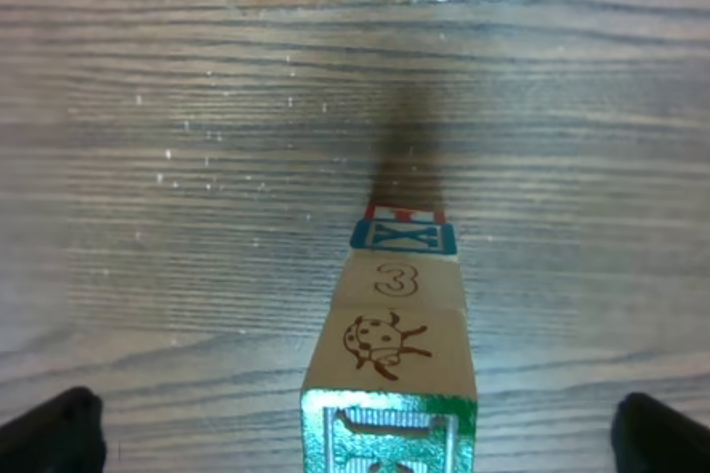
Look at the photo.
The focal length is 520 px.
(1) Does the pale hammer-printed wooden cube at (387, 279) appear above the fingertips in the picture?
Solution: yep
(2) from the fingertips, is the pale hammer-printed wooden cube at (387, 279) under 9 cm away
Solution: yep
